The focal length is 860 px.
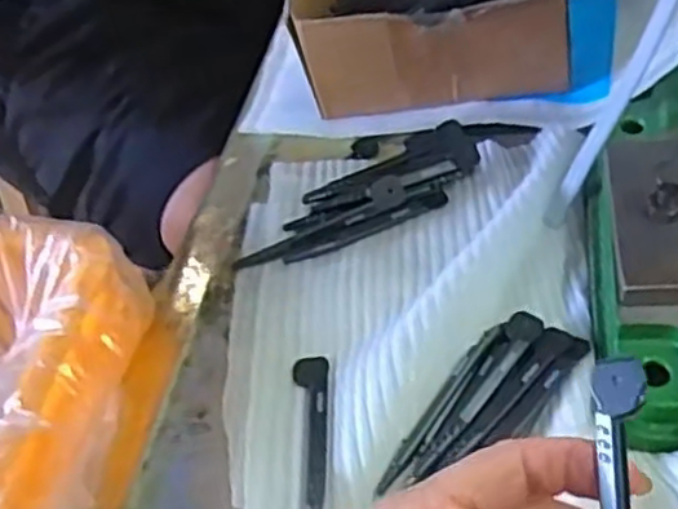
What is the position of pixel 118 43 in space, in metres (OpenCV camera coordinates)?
(-0.172, -0.171, 0.757)

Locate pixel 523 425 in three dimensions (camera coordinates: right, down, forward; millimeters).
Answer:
(80, 74, 359)

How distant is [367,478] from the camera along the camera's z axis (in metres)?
0.369

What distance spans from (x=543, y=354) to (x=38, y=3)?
611 millimetres

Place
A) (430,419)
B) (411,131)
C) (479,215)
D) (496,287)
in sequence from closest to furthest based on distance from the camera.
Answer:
(430,419) → (496,287) → (479,215) → (411,131)

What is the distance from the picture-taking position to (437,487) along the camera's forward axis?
0.776 ft

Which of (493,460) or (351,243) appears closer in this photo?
(493,460)

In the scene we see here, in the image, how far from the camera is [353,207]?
476 millimetres

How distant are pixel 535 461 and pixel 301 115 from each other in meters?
0.343

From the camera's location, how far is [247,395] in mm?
411

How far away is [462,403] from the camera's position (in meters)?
0.376

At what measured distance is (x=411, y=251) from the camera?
46.0 centimetres

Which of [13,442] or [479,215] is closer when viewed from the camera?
[13,442]

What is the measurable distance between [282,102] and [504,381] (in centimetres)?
25.5

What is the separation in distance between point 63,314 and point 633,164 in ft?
0.904

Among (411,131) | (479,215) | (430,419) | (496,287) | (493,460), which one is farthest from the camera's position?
(411,131)

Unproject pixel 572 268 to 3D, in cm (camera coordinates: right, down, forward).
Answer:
(12.2, 0.7, 43.1)

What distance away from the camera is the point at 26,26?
0.808 m

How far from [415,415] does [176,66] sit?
467 millimetres

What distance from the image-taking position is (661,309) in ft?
1.170

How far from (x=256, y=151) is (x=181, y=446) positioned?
20.7 cm

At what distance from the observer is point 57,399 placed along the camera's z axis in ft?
1.322

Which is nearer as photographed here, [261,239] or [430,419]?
[430,419]
